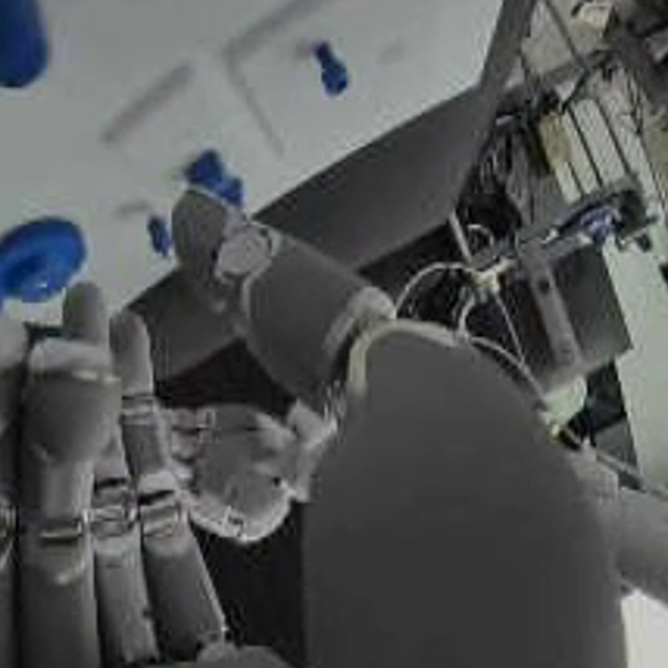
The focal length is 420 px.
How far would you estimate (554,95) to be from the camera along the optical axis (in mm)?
1238

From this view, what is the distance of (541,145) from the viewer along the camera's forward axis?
1.345 m

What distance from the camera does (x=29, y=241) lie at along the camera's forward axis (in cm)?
18.6

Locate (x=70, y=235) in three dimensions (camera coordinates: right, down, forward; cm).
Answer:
(-14.7, -5.0, 20.6)

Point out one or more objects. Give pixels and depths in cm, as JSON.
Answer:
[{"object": "gear", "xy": [32, 260], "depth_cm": 19.8}, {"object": "blue cylinder", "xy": [10, 4], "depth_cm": 6.9}]

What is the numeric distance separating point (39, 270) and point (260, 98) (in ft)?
0.481

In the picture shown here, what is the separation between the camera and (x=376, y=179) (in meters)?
0.418

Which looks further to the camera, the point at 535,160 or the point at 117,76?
the point at 535,160

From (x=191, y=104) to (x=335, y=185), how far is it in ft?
0.673

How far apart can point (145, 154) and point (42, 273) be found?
0.270 ft

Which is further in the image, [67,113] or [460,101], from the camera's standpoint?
[460,101]

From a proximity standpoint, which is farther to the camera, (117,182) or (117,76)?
(117,182)

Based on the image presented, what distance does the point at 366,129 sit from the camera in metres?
0.310

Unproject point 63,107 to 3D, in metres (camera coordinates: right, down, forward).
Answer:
(-0.108, -0.081, 0.144)

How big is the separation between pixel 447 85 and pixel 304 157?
4.69 inches

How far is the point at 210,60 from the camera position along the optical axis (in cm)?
17.4

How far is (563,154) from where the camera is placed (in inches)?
55.77

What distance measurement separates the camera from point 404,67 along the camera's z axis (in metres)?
0.254
